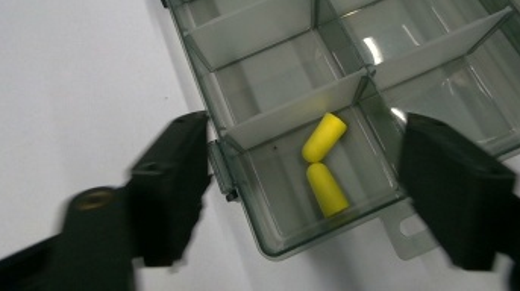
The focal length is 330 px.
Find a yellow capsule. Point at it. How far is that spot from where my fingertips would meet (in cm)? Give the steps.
Where the fingertips would meet: at (298, 128), depth: about 11.2 cm
Yellow capsule: at (329, 196), depth: about 14.2 cm
Ahead = object depth - fingertip depth = 14.2 - 11.2 = 3.0 cm
Right of the fingertips: about 1.6 cm
Down from the fingertips: about 3.1 cm
Distance = sqrt(ahead^2 + right^2 + down^2) = sqrt(3.0^2 + 1.6^2 + 3.1^2) = 4.6 cm
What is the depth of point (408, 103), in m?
0.17
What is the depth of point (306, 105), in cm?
13.8
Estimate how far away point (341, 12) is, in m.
0.18
